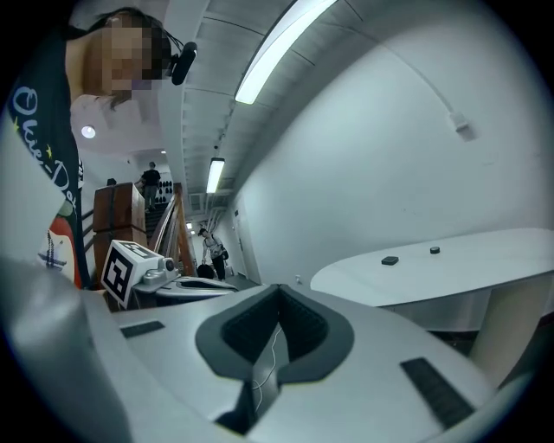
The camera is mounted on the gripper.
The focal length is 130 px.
Prompt: What depth would a depth sensor at the camera report for the point at (325, 230) in metres?
Response: 1.2 meters.

Prompt: is the camera less than 5.7 meters away from the point at (234, 189)
(yes/no)
Response: Yes.

Prompt: How far away from the viewer does the point at (299, 247) sit in metres?
Response: 1.6 meters.

